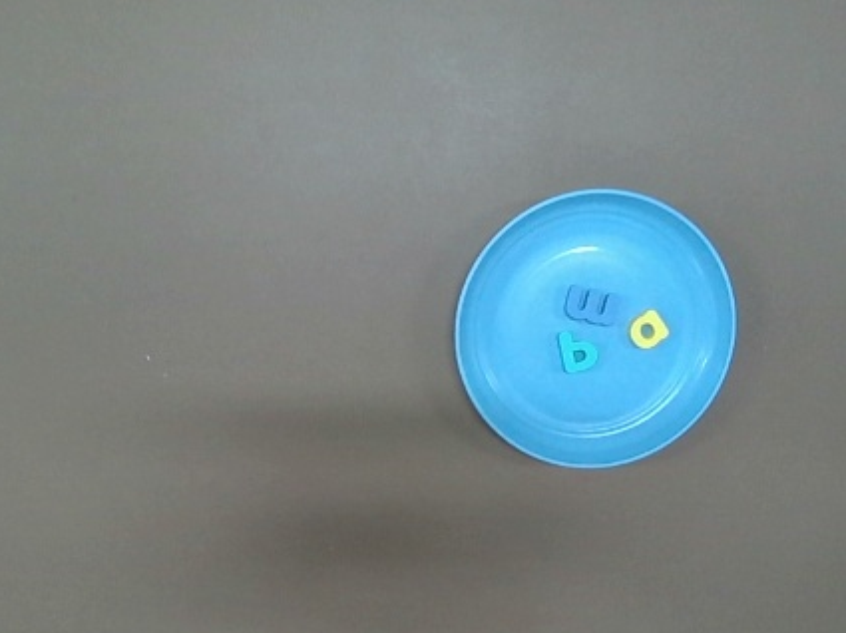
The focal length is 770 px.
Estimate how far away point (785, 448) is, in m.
0.583
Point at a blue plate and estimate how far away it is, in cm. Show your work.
Pixel: (598, 315)
Endpoints: (456, 328), (735, 328)
Size in pixels = 735 − 456 = 279 px
Real size ≈ 19.6 cm
Distance = focal length × real size / size in pixels = 770 × 19.6 / 279 = 54.1 cm
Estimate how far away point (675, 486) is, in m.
0.591
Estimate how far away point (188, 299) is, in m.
0.566
